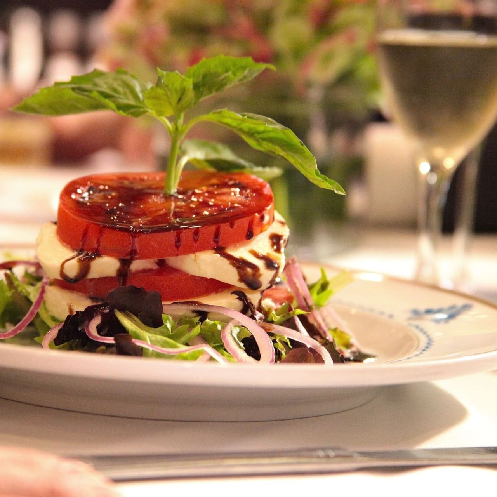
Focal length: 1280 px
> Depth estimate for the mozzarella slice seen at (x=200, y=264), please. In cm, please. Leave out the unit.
43.6
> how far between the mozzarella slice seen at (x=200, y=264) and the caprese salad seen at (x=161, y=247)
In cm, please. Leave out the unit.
1.6
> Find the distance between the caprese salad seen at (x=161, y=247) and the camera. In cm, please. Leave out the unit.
42.9
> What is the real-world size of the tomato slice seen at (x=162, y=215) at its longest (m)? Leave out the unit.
0.074
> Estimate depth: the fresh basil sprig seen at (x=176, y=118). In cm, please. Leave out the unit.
45.0
